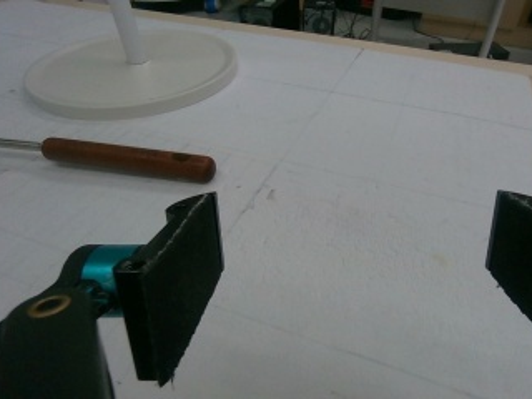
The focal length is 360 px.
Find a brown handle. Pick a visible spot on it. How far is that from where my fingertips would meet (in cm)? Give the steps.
Where the fingertips would meet: pixel (345, 220), depth: about 11.2 cm
Brown handle: pixel (177, 165), depth: about 24.9 cm
Forward = object depth - fingertip depth = 24.9 - 11.2 = 13.7 cm
Right of the fingertips: about -10.6 cm
Down from the fingertips: about -3.0 cm
Distance = sqrt(forward^2 + right^2 + down^2) = sqrt(13.7^2 + (-10.6)^2 + (-3.0)^2) = 17.6 cm
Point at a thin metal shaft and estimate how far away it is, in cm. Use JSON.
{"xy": [20, 145], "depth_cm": 28.0}
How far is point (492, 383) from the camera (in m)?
0.16
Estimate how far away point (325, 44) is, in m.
0.47
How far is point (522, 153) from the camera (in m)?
0.29
